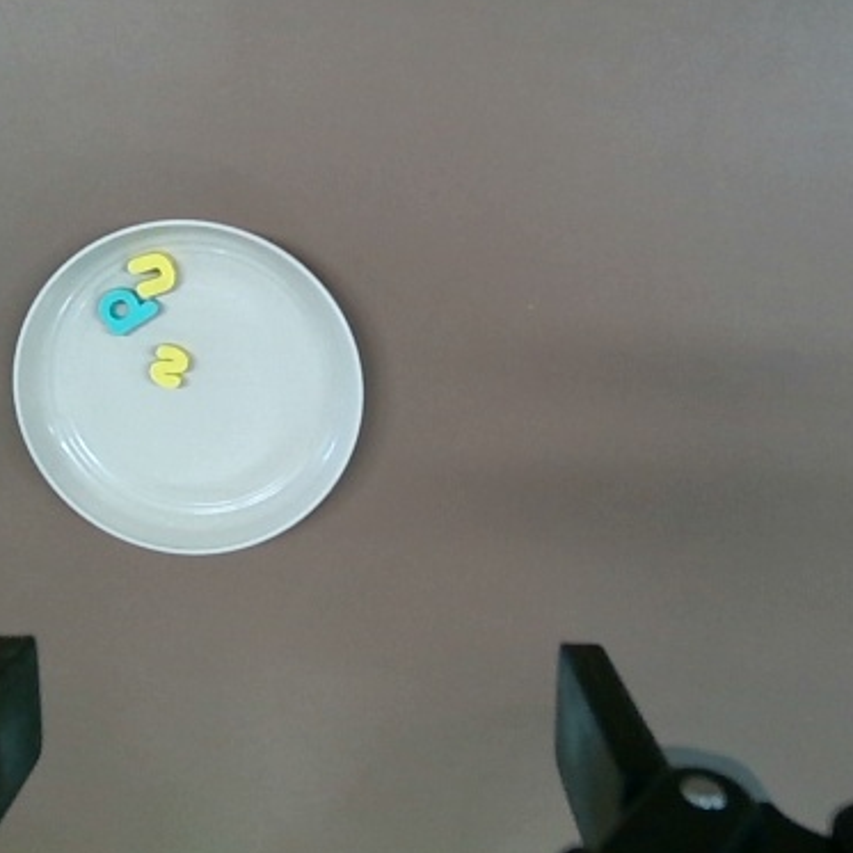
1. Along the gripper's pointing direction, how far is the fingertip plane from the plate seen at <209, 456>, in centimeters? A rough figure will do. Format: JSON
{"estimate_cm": 37}
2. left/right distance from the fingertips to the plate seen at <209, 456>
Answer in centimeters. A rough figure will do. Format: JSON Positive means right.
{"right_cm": -8}
